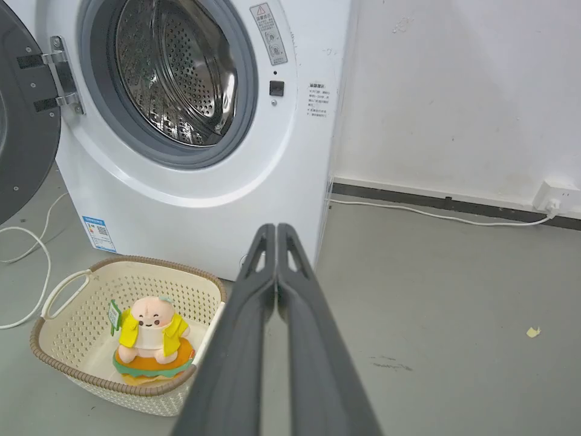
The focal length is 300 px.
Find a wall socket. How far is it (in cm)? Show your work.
Location: (557, 189)
Edge pixels: (537, 193), (576, 200)
Apparent span = √((576 - 537)² + (200 - 193)²) = 40 px
Actual span ≈ 11.6 cm
Distance = focal length × actual span / apparent span = 300 × 11.6 / 40 = 87.0 cm
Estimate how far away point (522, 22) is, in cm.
71.5
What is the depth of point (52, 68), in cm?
53.0
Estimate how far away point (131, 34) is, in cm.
59.4
